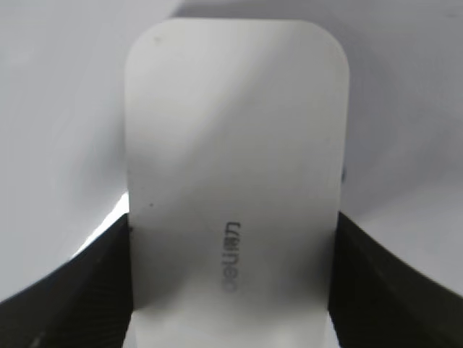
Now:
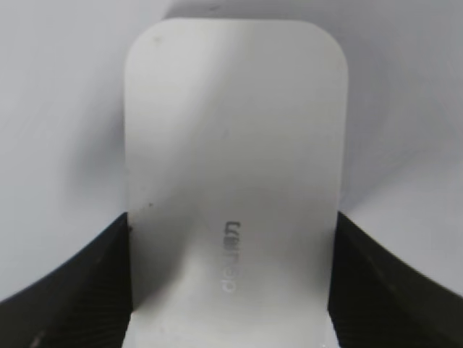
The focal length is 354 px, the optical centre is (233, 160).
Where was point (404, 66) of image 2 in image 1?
out of view
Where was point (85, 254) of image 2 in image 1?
on the gripper
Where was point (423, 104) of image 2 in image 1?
out of view
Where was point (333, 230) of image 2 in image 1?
on the gripper
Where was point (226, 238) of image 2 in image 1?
moved
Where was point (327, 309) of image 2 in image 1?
moved
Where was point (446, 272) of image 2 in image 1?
out of view
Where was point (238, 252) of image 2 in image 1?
moved
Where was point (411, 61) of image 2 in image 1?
out of view
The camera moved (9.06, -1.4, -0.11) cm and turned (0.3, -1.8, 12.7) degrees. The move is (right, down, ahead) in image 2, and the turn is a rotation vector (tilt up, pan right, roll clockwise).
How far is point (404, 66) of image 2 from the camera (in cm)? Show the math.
Same point in image 1: out of view, so can't triangulate
Depth by eye: about 12.2 cm
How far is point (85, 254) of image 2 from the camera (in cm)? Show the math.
Same point in image 1: it moves with the camera, so can't triangulate
Depth by eye: about 9.0 cm
